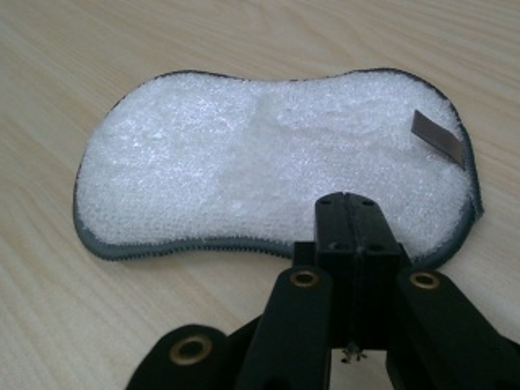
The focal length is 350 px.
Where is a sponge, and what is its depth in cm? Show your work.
Position in the image: (218, 151)
Edge pixels: (82, 160), (472, 168)
Size in pixels = sqrt((472 - 82)^2 + (168 - 160)^2) = 390 px
Real size ≈ 17.0 cm
Distance = focal length * real size / size in pixels = 350 * 17.0 / 390 = 15.3 cm
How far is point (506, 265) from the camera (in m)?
0.131
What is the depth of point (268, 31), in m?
0.207
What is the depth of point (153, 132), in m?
0.159
